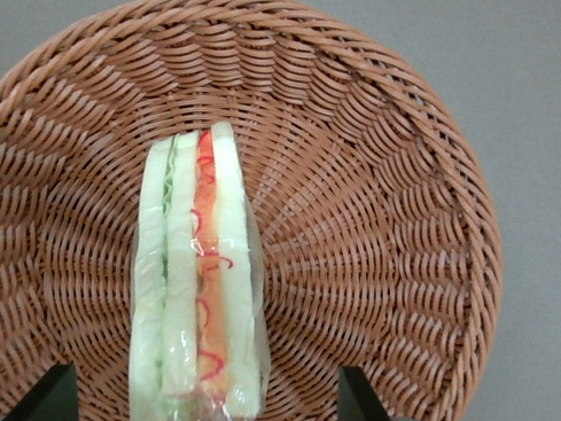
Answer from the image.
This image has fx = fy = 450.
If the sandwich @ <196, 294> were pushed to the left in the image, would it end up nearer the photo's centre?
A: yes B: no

B: no

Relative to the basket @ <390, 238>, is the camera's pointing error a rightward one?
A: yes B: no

B: no

